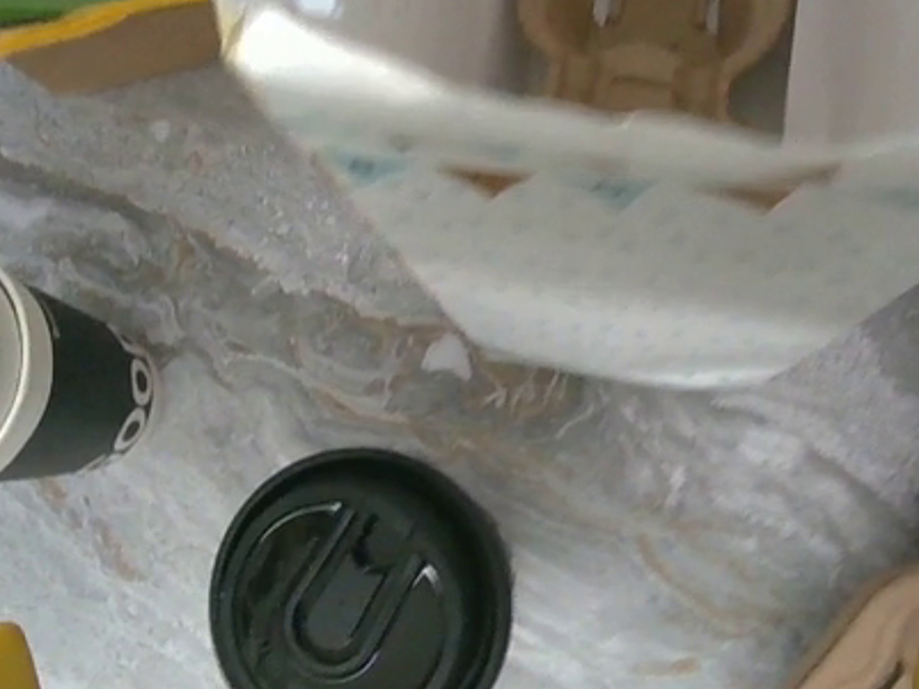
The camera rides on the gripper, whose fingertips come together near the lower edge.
[request] Does the extended centerline of the gripper come within 0.02 m of the paper bag near (649,266)?
[reply] No
[request] How far forward must the end effector still travel before its fingertips draw level with the paper bag near (649,266), in m?
[reply] 0.101
